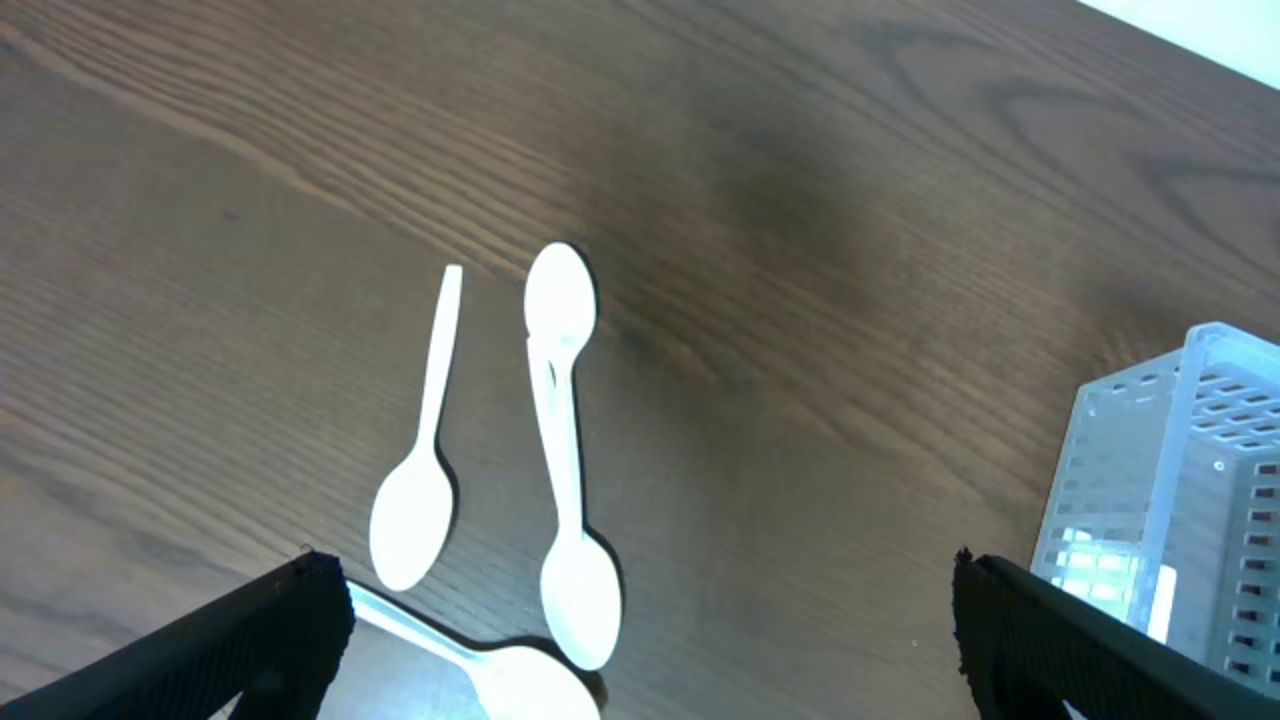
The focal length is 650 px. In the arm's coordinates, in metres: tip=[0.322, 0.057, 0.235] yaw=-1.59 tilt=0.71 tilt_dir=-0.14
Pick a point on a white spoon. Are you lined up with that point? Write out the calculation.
White spoon: at (581, 571)
Spot straight below the gripper: (591, 545)
Error right in the picture ≈ -0.005 m
Error up in the picture ≈ -0.013 m
Picture right, in the arm's axes = (cos(yaw), sin(yaw)) = (cos(-1.59), sin(-1.59)) = (-0.019, -1.000)
Picture up, in the arm's axes = (-sin(yaw), cos(yaw)) = (1.000, -0.019)
Move = error right * picture right + error up * picture up = -0.005 * (-0.019, -1.000) + (-0.013) * (1.000, -0.019) = (-0.013, 0.005) m
New position = tip + move = (0.322, 0.057) + (-0.013, 0.005) = (0.309, 0.062) m
Length of the move = sqrt((-0.013)^2 + 0.005^2) = 0.014 m
Lined up (within 0.02 m)? 0.014 < 0.02, so yes
